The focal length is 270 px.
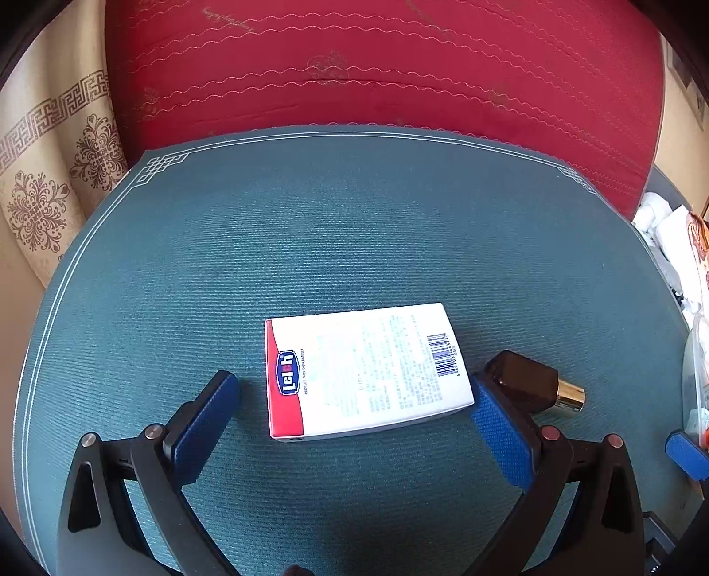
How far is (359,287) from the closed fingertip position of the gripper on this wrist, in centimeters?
4.3

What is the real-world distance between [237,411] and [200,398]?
0.025m

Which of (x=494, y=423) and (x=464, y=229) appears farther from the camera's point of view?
(x=464, y=229)

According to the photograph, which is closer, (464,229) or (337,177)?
(464,229)

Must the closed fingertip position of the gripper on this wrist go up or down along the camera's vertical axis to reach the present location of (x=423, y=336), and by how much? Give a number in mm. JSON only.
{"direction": "up", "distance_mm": 20}

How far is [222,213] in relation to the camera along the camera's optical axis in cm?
18.5

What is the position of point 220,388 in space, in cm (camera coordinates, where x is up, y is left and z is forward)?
(-3.5, 4.8, 9.0)

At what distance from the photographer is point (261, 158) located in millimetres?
246

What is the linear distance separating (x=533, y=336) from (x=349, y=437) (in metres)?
0.117

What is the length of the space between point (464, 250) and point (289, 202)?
13.2cm

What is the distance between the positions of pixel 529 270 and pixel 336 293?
139mm

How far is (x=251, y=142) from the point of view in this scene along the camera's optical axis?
0.279 meters

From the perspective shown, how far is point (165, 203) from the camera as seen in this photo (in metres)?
0.197

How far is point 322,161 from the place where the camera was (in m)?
0.242

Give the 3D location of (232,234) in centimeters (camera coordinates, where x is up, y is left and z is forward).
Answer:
(4.2, 8.0, 17.0)

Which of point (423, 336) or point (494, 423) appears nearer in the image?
point (494, 423)

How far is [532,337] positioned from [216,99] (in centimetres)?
48.6

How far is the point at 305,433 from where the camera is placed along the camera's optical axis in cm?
7.8

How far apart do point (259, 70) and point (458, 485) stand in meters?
0.497

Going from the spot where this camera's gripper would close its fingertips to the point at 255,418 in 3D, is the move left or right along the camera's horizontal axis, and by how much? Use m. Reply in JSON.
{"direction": "left", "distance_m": 0.039}

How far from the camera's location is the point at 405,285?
15.0 cm

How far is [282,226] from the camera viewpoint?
176 millimetres

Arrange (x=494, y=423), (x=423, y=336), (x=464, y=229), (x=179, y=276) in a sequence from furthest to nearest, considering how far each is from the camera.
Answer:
(x=464, y=229) > (x=179, y=276) > (x=423, y=336) > (x=494, y=423)

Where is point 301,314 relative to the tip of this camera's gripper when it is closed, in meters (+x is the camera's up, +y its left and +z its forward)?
(0.026, 0.024, 0.004)

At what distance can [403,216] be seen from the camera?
0.189 metres

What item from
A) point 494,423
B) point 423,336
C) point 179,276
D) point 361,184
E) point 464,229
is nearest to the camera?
point 494,423

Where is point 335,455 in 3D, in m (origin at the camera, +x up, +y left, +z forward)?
(-0.063, 0.006, 0.095)
